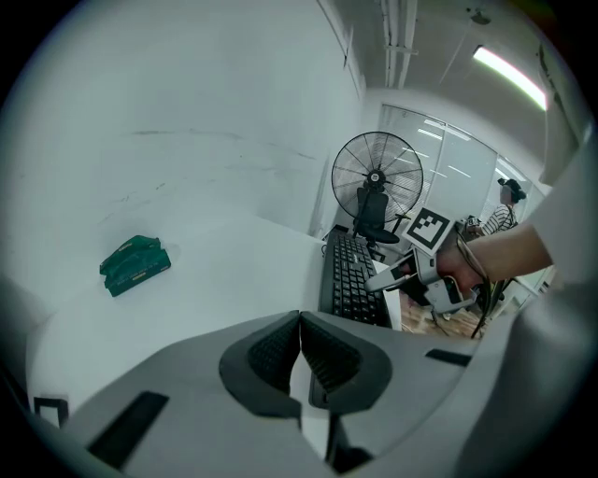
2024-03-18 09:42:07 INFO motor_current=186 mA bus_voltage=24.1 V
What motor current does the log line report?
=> The log line reports a motor current of 186 mA.
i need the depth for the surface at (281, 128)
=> about 54.9 cm
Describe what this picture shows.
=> A fisheye view over a white table shows dark gripper fingers, a green packet-like item, a black keyboard, an arm with a second device bearing a black-and-white marker, and a large fan and a person in the background.
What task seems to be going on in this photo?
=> Hand-held grippers seem to be in use at a white table, perhaps to handle the green item lying on it.
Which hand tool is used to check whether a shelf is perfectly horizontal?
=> A spirit level
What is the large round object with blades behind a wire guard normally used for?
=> Moving air to cool people
